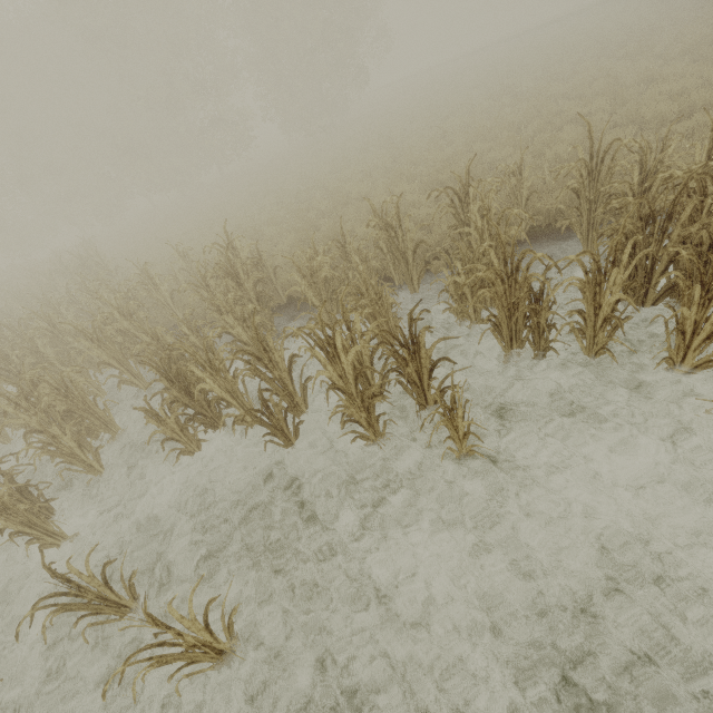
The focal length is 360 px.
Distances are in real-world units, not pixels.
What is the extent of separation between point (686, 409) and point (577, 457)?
1270 millimetres

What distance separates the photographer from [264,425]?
14.8 feet

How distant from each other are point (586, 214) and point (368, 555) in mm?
5705

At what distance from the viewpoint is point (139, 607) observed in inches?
159

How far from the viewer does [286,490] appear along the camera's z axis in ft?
15.4

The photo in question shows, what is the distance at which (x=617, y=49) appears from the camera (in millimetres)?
14977

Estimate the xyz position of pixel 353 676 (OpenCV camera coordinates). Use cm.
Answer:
(-2, 281, 312)

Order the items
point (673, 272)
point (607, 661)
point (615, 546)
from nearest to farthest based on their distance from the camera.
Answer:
1. point (607, 661)
2. point (615, 546)
3. point (673, 272)

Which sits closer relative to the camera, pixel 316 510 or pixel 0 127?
pixel 316 510

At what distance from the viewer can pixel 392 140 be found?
17109 mm

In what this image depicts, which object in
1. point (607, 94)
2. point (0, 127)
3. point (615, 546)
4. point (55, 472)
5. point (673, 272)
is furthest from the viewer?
point (0, 127)

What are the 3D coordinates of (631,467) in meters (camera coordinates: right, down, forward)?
(2.77, 1.12, 3.60)

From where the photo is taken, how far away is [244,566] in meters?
4.14

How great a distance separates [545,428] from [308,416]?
320 centimetres

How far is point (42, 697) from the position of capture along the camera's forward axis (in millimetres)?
3807

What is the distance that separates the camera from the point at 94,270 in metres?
13.5

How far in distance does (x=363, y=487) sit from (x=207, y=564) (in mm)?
2091

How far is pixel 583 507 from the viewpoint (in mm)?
3484

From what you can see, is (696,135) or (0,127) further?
(0,127)
